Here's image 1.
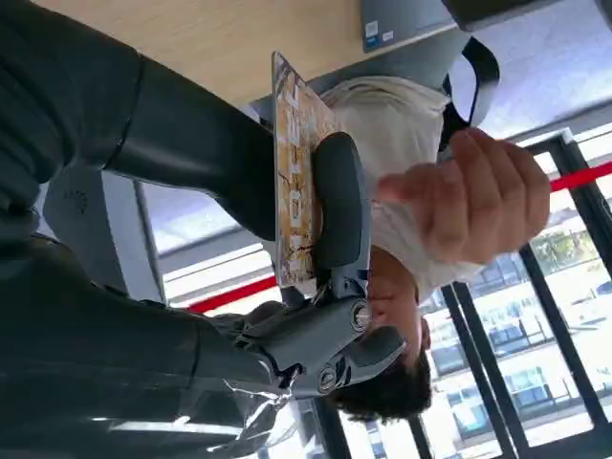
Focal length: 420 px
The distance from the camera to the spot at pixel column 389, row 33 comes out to 0.57 meters.
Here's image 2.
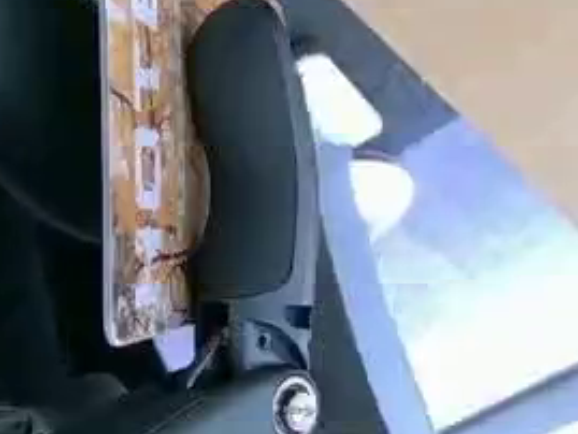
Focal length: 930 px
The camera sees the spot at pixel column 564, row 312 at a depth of 2.69 meters.
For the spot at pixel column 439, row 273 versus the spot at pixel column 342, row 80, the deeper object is the spot at pixel column 439, row 273.
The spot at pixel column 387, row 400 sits 1.24 meters from the camera.
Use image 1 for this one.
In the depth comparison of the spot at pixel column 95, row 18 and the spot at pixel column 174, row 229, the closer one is the spot at pixel column 95, row 18.
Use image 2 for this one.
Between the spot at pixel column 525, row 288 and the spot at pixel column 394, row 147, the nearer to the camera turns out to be the spot at pixel column 394, row 147.
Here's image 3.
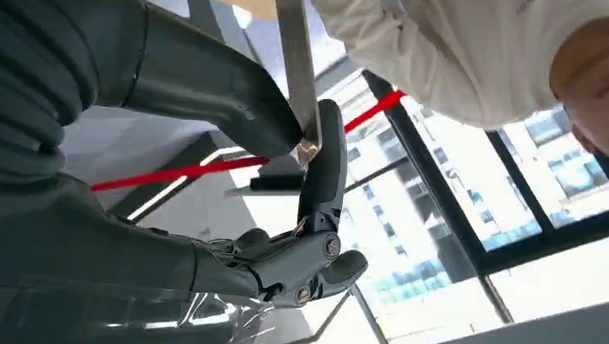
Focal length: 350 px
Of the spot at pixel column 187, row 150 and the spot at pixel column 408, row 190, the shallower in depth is the spot at pixel column 187, row 150.
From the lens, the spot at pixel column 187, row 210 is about 3.07 meters away.
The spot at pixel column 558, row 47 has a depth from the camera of 0.63 meters.
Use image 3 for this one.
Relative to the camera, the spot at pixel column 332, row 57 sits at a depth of 2.97 meters.
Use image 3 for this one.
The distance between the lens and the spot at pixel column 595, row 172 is 2.84 meters.
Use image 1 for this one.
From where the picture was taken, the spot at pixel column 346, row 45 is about 0.59 meters away.
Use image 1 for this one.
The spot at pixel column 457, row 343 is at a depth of 3.12 meters.
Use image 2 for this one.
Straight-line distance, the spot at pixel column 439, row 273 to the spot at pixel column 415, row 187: 0.42 meters.
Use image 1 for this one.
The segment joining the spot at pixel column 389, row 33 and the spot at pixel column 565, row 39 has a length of 2.05 meters.
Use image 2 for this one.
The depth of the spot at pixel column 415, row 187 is 1.90 meters.
